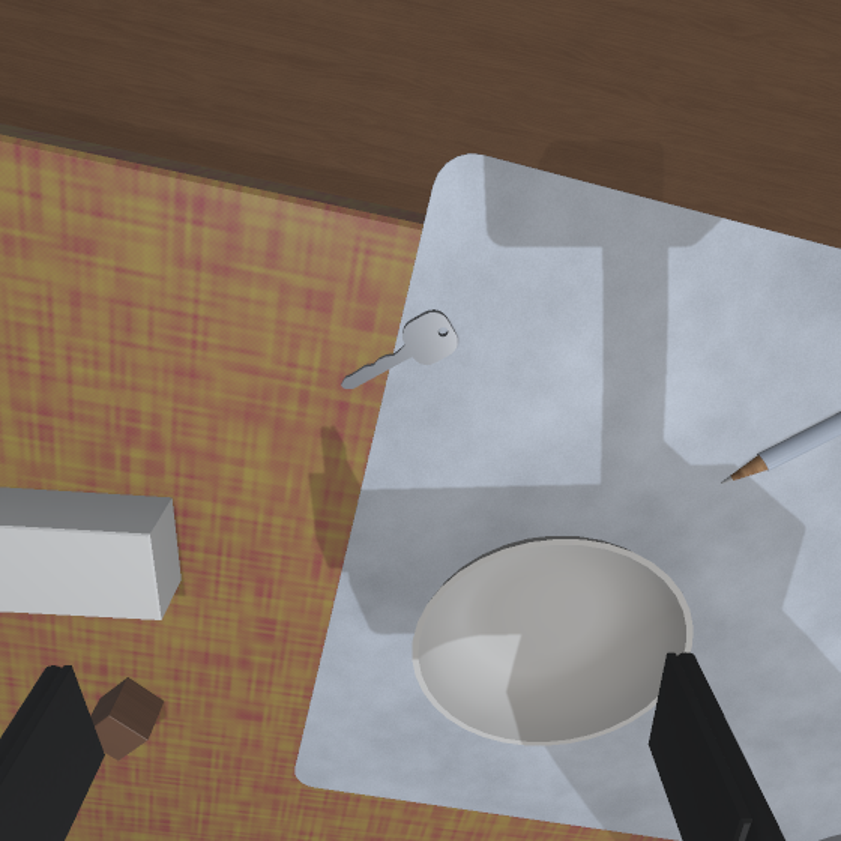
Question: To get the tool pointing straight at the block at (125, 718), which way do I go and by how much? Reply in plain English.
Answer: Correction is 14.3 cm left and 19.5 cm down.

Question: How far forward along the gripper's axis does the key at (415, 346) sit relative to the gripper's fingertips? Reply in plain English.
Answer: Approximately 17.0 cm.

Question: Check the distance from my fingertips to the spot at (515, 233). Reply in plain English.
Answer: 18.6 cm, roughly.

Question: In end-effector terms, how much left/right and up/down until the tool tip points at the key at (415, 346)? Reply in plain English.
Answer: Slide 0.7 cm right and 0.2 cm up.

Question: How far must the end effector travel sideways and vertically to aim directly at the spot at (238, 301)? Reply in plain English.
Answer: Move 6.4 cm left and 1.9 cm up.

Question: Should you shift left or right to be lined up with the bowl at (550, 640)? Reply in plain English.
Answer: Should be right.

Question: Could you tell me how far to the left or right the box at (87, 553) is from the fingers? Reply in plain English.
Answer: 13.3 cm left to line up with the box at (87, 553).

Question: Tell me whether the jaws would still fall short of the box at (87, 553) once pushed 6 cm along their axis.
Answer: Yes.

